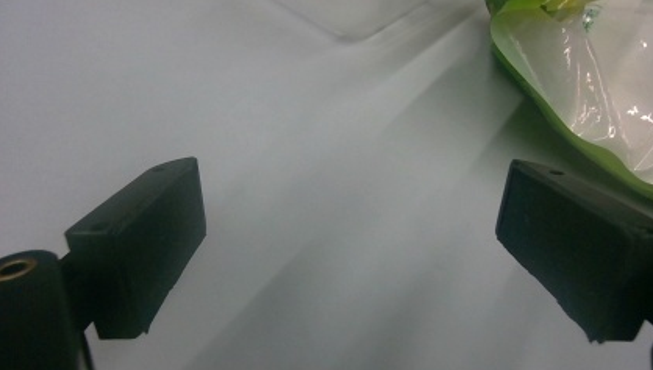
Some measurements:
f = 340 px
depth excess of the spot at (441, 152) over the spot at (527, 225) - 3 inches.
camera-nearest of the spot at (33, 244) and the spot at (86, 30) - The spot at (33, 244).
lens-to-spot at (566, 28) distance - 5 inches.
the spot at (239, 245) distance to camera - 5 inches.
